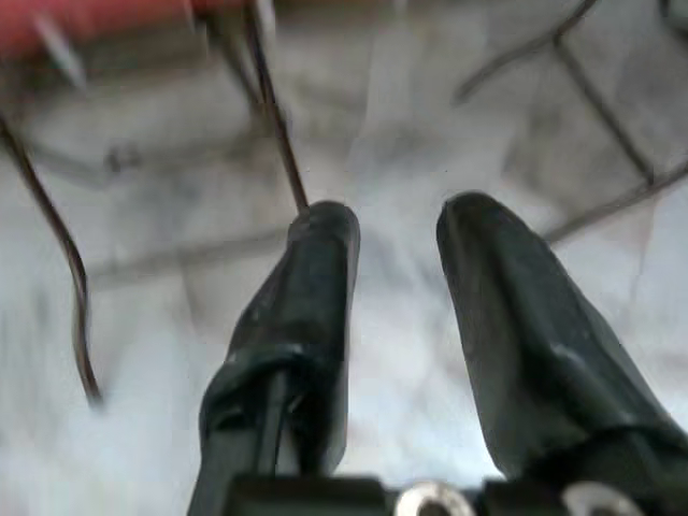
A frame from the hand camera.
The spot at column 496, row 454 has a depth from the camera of 7.9 cm.
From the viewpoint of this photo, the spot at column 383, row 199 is 92.2 cm away.
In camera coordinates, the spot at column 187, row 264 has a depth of 88.6 cm.
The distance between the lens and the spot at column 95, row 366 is 81.8 cm.
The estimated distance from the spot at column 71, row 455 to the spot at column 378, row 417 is 54.8 cm.
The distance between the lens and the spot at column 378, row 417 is 74.7 cm.
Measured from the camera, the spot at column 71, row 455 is 76.5 cm away.
